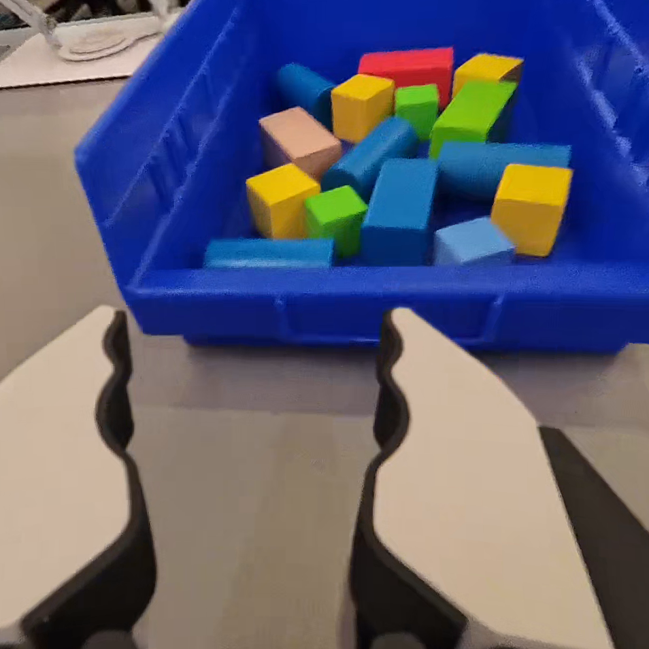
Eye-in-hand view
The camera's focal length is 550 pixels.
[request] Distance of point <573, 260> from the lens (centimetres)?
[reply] Roughly 27.7 cm from the viewpoint.
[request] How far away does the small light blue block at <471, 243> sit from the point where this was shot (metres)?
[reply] I'd estimate 0.252 m.
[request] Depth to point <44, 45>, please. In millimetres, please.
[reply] Close to 600 mm.
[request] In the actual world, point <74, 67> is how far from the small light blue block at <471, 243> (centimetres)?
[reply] About 48.3 cm apart.
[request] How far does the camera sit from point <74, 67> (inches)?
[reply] It's about 21.3 in away.
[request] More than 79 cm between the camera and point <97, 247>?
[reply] no
